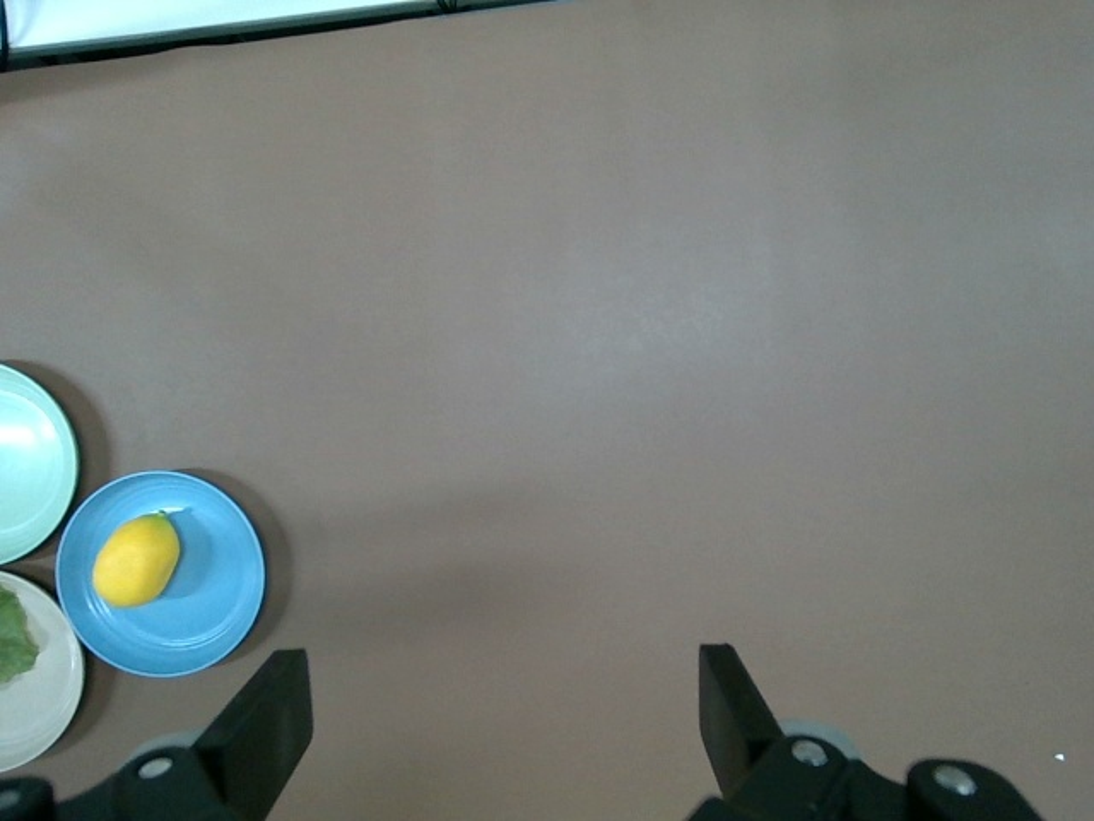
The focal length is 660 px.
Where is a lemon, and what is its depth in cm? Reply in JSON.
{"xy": [135, 560], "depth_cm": 59.0}
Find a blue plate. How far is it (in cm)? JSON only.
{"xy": [214, 606], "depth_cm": 63.6}
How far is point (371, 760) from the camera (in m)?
0.655
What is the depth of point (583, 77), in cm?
63.0
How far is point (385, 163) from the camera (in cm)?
63.4
